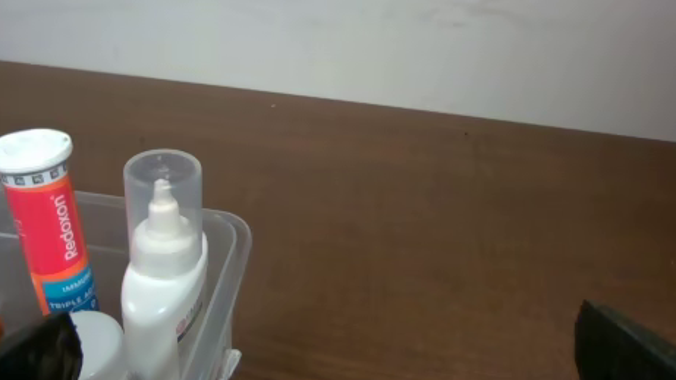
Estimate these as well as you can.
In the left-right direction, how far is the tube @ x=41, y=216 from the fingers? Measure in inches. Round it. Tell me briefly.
For the tube @ x=41, y=216: 5 inches left.
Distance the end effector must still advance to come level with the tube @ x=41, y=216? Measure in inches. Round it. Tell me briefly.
4 inches forward.
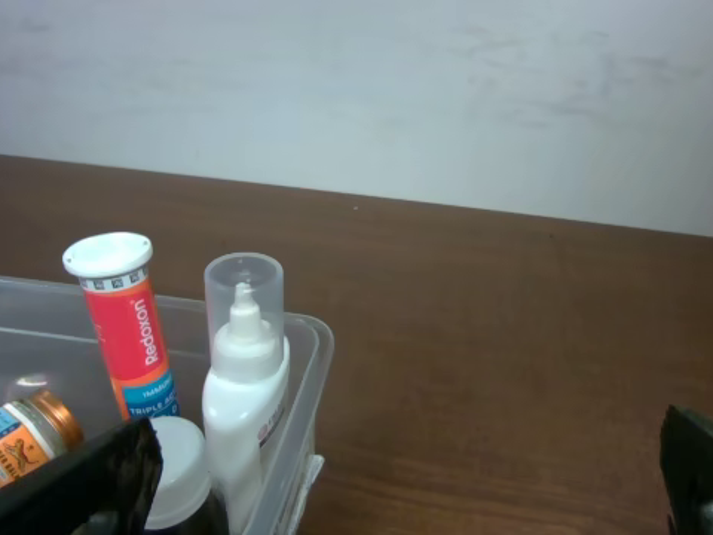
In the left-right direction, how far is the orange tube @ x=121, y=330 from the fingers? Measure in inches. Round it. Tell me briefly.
For the orange tube @ x=121, y=330: 5 inches left.
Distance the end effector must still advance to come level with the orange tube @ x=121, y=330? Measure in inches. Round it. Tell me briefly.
4 inches forward.
